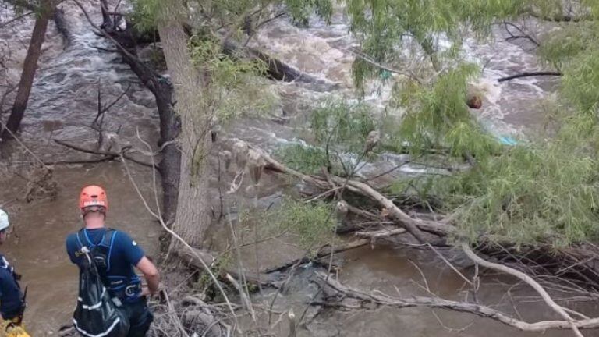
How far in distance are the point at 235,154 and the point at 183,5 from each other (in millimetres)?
1769

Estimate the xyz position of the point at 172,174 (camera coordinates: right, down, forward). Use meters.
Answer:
(-1.63, 0.08, 9.26)

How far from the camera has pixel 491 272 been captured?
764cm

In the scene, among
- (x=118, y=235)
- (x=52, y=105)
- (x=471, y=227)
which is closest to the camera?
(x=118, y=235)

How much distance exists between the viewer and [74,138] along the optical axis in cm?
1113

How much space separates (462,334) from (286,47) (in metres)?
9.05

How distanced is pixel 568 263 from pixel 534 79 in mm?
7143

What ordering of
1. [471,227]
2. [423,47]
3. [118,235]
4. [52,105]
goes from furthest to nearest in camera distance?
1. [52,105]
2. [423,47]
3. [471,227]
4. [118,235]

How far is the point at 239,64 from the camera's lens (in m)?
6.90

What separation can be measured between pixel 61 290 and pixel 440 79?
441 cm

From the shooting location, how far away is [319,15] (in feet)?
29.9

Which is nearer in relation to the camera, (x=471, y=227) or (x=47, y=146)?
(x=471, y=227)

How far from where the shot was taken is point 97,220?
446 cm

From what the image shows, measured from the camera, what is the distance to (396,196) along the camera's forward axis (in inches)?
330

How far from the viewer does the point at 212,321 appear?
5.93m

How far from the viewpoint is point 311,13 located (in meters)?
9.44

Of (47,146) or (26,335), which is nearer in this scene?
(26,335)

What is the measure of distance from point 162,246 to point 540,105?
4.74 meters

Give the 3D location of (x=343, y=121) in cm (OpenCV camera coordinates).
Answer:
(52, -56, 848)

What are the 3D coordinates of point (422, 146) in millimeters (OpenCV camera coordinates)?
(1339, -242, 7859)

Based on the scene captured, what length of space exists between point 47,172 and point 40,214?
1.76 feet

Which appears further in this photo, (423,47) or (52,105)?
(52,105)

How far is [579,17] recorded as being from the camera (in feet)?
26.1
